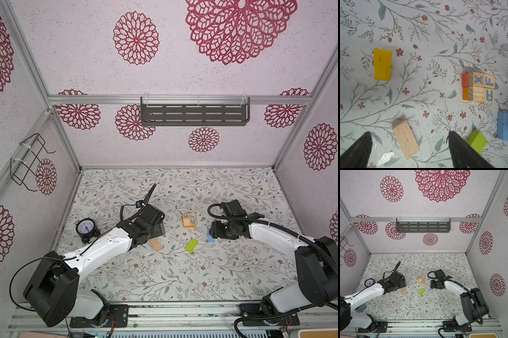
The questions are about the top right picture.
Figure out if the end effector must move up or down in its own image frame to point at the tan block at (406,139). The gripper should go down.
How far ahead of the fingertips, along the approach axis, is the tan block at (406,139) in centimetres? Roughly 5.0 centimeters ahead of the tips.
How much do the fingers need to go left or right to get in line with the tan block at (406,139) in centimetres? Close to 0.8 centimeters left.
